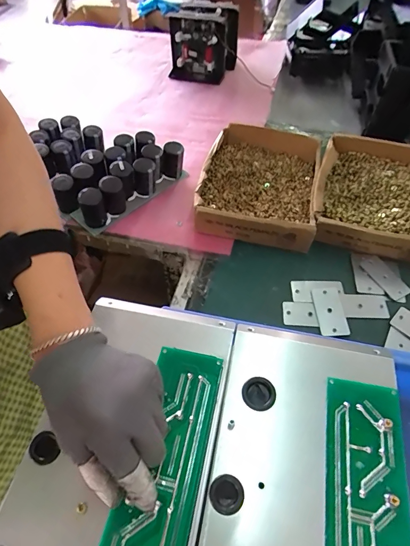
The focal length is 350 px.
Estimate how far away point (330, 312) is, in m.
0.451
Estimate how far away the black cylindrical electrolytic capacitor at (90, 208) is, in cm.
52.0
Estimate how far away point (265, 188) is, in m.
0.537
